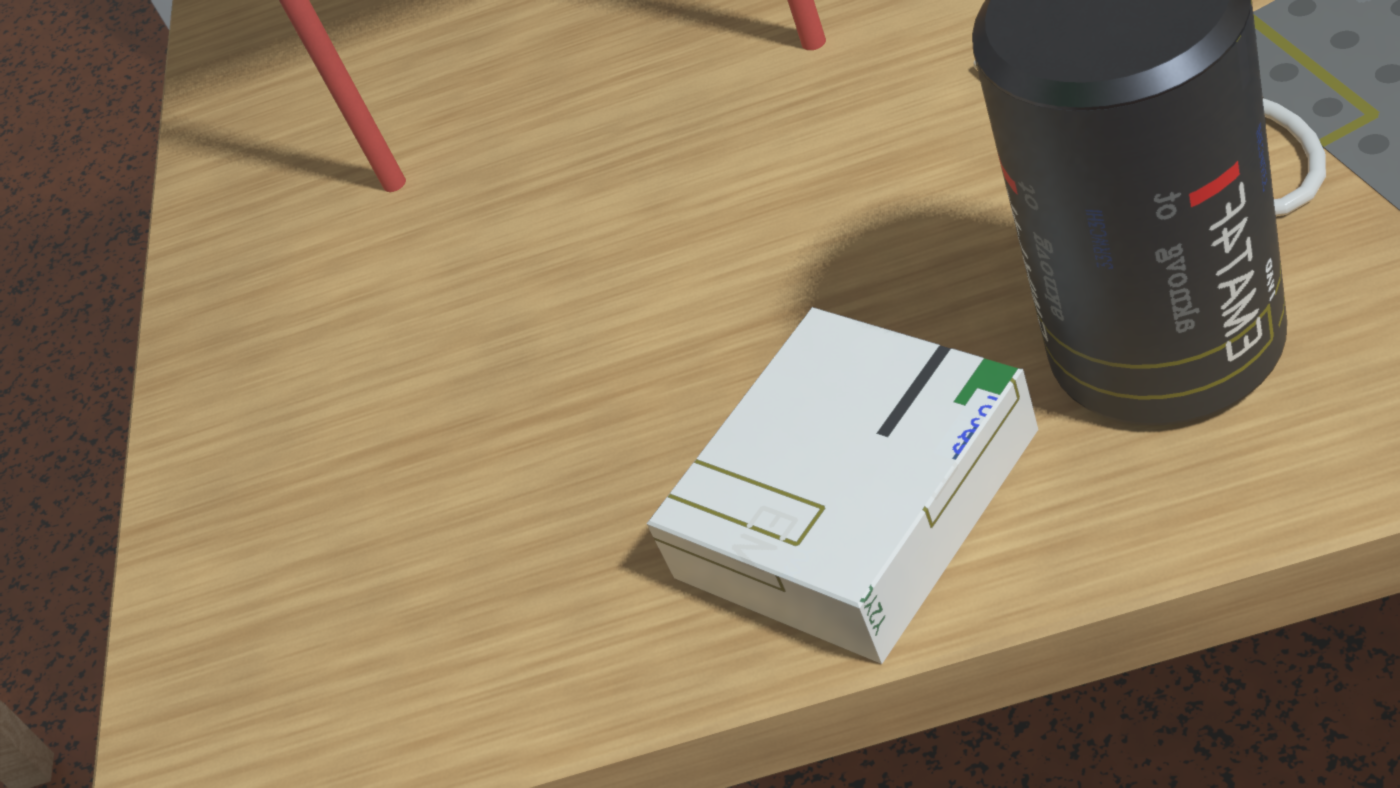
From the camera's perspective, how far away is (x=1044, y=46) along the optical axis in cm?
45.5

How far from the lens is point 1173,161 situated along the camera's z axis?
454 mm

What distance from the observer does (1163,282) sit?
482 mm

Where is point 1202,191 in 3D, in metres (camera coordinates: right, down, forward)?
(0.121, -0.049, 0.464)

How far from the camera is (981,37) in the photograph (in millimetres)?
467

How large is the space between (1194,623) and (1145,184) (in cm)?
11.9

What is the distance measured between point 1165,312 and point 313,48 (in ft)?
1.026

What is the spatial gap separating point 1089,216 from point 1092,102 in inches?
1.43

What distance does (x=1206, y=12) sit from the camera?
0.446 m

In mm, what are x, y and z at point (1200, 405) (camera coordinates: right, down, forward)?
(134, 3, 516)

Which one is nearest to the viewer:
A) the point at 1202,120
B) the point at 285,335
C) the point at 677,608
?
the point at 1202,120

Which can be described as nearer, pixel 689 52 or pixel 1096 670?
pixel 1096 670

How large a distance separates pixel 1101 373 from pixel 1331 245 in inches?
3.55

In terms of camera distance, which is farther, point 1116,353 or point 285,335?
point 285,335

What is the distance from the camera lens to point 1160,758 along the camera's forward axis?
1.503 metres

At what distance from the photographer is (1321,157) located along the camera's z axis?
569 millimetres

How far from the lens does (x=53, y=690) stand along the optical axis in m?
1.904
